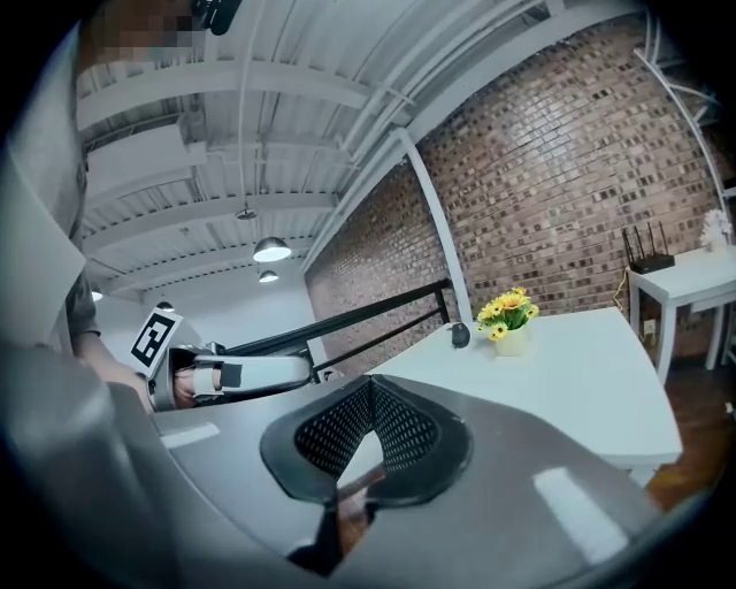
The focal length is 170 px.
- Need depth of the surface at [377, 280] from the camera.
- It's roughly 248 cm from the lens.
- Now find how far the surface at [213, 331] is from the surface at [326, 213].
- Estimated: 473 cm.
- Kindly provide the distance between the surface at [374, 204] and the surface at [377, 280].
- 105 cm or so.
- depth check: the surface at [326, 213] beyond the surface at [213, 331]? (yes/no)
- no
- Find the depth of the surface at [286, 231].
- Depth: 384 cm.
